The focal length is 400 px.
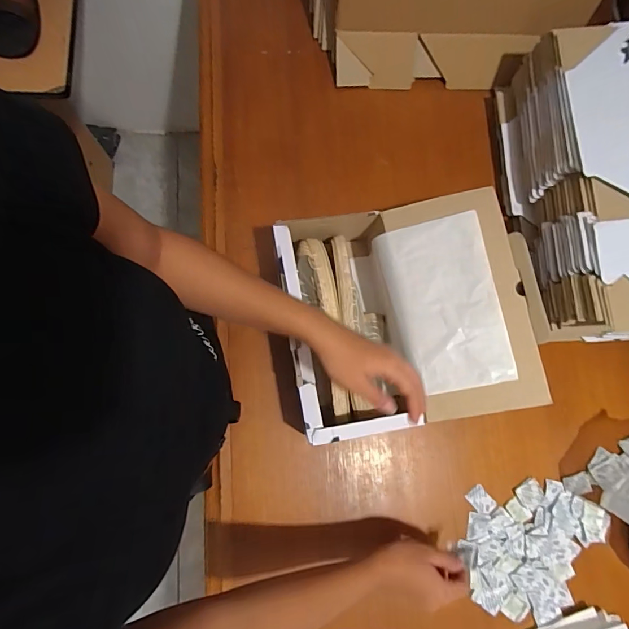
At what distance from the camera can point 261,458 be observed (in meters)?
0.563

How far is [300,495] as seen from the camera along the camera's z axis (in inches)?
21.99

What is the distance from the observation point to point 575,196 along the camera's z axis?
541mm

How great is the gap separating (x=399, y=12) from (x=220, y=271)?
0.526 meters

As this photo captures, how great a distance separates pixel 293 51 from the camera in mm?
696

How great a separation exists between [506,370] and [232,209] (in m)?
0.455

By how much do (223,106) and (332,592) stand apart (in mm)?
719

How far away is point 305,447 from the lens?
1.866ft

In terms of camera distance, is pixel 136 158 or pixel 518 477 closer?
pixel 518 477

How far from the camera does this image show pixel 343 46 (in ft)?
2.166

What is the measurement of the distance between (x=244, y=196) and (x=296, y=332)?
33.4cm

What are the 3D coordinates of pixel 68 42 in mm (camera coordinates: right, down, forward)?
(-571, -632, 928)

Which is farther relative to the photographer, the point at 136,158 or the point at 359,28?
the point at 136,158

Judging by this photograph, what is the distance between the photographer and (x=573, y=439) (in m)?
0.608

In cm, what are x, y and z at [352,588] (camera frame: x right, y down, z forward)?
(3.9, 28.4, 41.5)

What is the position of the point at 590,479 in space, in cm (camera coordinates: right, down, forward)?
(41.1, 24.5, 59.4)

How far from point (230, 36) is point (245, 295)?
56.8cm

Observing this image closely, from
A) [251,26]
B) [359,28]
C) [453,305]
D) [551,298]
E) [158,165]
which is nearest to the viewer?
[453,305]

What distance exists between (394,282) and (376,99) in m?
0.372

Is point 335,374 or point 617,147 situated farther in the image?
point 617,147

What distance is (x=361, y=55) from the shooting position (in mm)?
667

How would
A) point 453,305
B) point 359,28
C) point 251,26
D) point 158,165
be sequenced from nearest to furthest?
1. point 453,305
2. point 359,28
3. point 251,26
4. point 158,165

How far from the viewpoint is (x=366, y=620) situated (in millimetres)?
558
